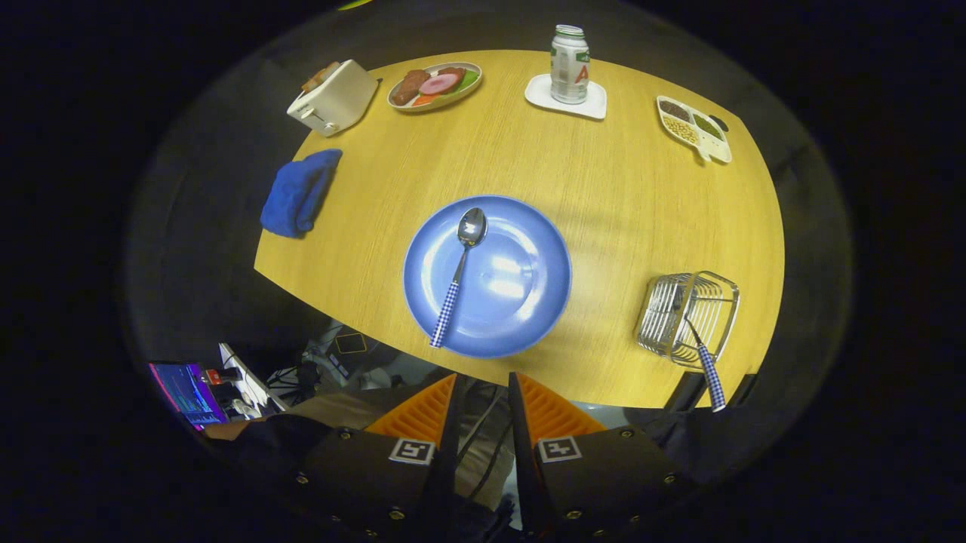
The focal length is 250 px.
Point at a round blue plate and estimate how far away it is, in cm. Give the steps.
Position in the image: (513, 302)
Endpoints: (403, 277), (570, 277)
Size in the image = 570 - 403 = 167 px
Actual size ≈ 20.1 cm
Depth = focal length * actual size / size in the image = 250 * 20.1 / 167 = 30.1 cm
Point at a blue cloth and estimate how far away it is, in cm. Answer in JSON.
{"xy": [296, 194], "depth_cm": 32.6}
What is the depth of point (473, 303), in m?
0.303
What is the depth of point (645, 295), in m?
0.269
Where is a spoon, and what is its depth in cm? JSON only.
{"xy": [456, 276], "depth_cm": 30.2}
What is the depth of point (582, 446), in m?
0.062
